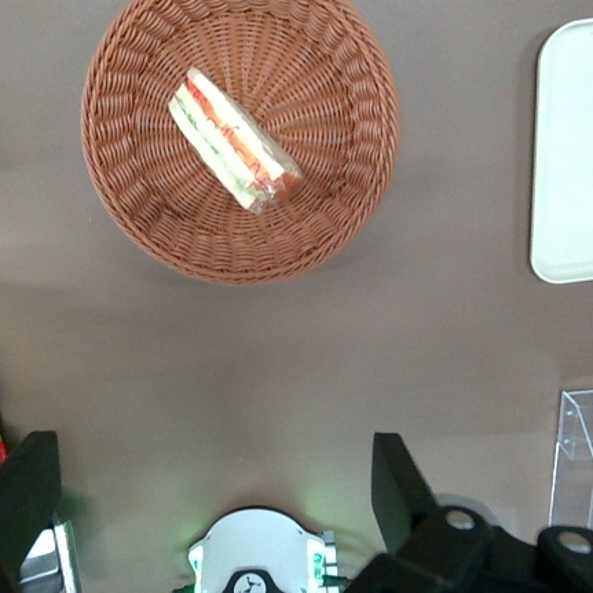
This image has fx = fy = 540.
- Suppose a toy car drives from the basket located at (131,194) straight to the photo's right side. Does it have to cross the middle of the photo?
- yes
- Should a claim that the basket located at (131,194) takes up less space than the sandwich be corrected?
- yes
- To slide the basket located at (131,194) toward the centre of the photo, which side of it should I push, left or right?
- left
